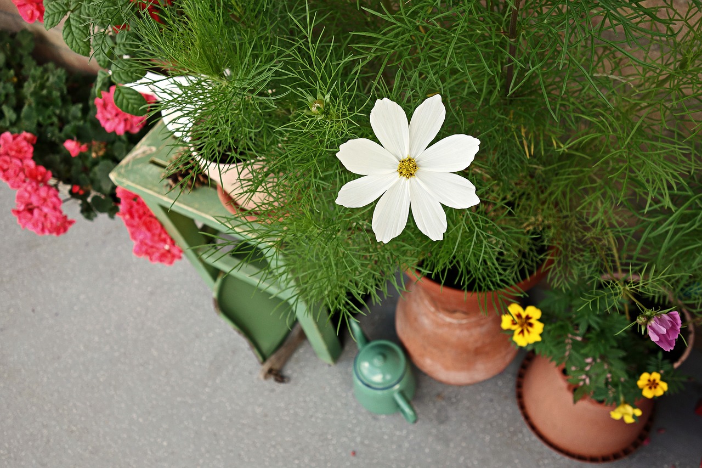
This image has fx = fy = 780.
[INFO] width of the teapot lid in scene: 0.09 metres
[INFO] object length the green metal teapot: 0.20 metres
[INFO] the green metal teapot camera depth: 1.36 metres
